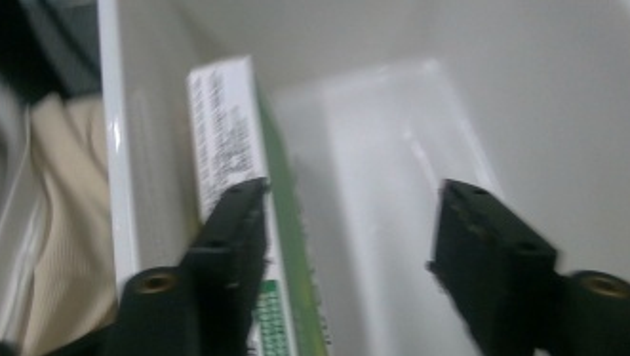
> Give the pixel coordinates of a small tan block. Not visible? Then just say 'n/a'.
n/a
